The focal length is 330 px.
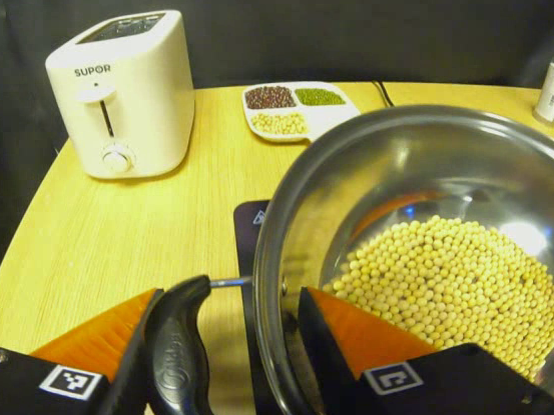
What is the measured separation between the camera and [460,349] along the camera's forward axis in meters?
0.076

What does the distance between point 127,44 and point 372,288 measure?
0.937 ft

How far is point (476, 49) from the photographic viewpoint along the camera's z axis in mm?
484

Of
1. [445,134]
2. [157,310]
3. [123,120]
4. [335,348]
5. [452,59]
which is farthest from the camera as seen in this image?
[452,59]

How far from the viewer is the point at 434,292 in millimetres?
185

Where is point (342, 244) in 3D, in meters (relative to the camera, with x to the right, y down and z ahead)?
(0.042, 0.028, 0.202)

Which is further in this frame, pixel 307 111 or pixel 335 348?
pixel 307 111

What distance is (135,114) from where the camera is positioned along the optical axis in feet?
0.844

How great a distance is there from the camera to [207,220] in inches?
11.50

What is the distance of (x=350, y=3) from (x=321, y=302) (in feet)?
1.674

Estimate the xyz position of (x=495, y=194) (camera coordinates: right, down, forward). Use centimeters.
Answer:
(18.6, -0.3, 22.5)

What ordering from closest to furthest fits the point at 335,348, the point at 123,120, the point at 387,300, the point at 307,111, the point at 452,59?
the point at 335,348 < the point at 387,300 < the point at 123,120 < the point at 307,111 < the point at 452,59

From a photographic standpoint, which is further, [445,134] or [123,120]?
[123,120]

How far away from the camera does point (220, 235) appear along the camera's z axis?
0.921ft

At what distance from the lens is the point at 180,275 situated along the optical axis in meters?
0.245

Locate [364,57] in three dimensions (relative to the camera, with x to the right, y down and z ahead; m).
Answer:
(0.167, -0.296, 0.503)

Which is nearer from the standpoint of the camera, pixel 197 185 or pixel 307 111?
pixel 197 185

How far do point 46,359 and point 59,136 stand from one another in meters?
0.544

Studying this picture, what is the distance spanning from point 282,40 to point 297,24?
0.135 ft

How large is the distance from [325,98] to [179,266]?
1.150 ft

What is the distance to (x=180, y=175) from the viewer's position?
1.097 feet

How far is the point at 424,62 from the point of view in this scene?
516 mm

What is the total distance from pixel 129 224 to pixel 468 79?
702 millimetres
